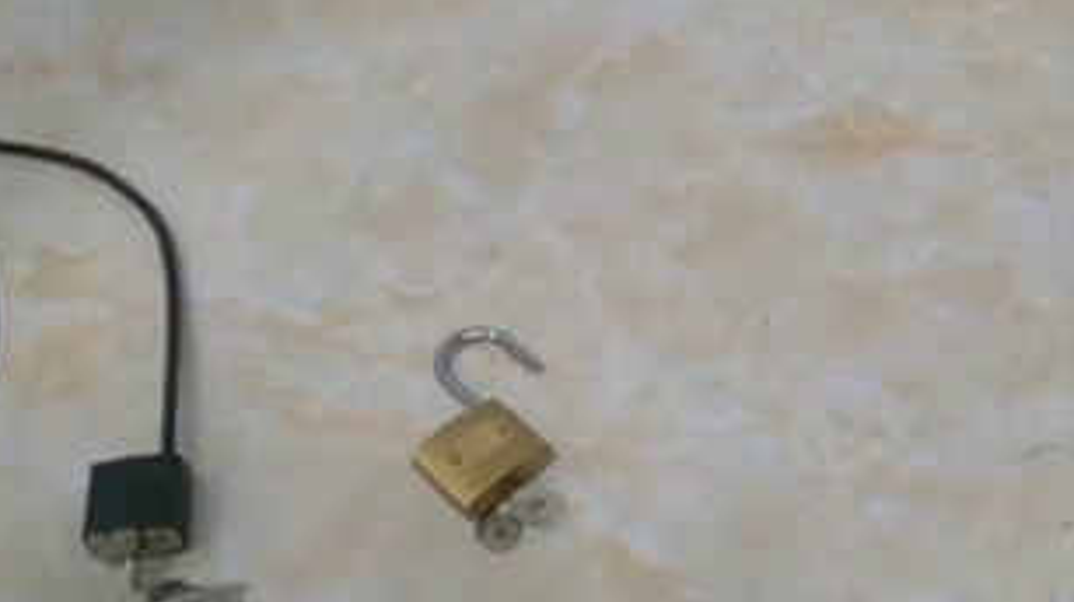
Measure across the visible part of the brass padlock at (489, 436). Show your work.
Physical size ≈ 3.9 cm
Endpoints: (440, 427), (553, 449)
Apparent size = √((553 - 440)² + (449 - 427)²) = 115 px
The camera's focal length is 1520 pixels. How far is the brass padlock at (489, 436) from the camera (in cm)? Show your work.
Depth = focal length × physical size / apparent size = 1520 × 3.9 / 115 = 51.5 cm
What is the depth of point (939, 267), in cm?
52.6
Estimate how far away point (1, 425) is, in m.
0.561
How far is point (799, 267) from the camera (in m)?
0.536
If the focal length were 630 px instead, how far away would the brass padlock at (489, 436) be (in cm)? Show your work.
Depth = focal length × physical size / apparent size = 630 × 3.9 / 115 = 21.4 cm
